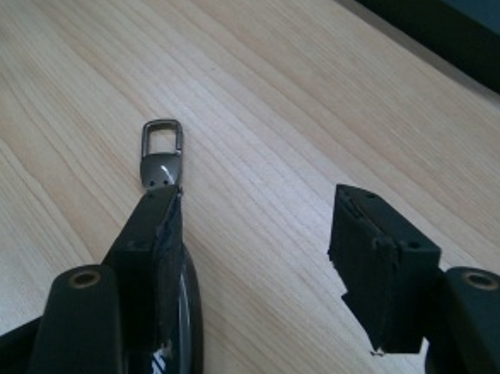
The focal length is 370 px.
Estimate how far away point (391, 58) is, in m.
0.210
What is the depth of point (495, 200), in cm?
18.0
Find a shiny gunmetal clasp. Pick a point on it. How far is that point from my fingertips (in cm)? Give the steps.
Where the fingertips would meet: at (255, 214), depth: about 11.2 cm
Shiny gunmetal clasp: at (159, 171), depth: about 18.4 cm
Ahead = object depth - fingertip depth = 18.4 - 11.2 = 7.2 cm
Right of the fingertips: about -4.2 cm
Down from the fingertips: about -1.7 cm
Distance = sqrt(ahead^2 + right^2 + down^2) = sqrt(7.2^2 + (-4.2)^2 + (-1.7)^2) = 8.5 cm
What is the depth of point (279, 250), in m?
0.178
